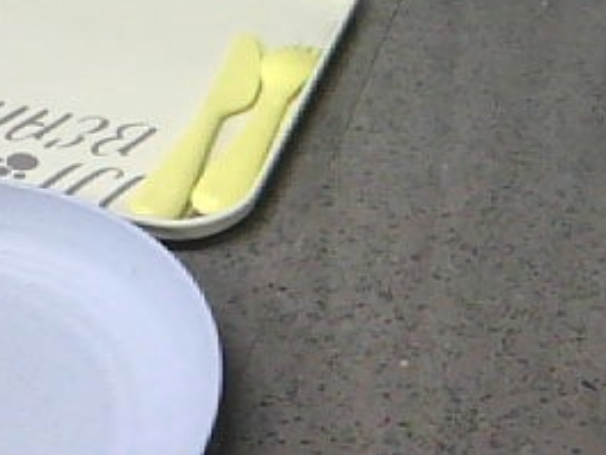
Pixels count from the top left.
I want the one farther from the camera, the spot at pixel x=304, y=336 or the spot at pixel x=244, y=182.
the spot at pixel x=244, y=182
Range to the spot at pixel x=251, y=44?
0.584 m
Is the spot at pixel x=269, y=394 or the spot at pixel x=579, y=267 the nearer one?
the spot at pixel x=269, y=394
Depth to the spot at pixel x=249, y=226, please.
0.473 m
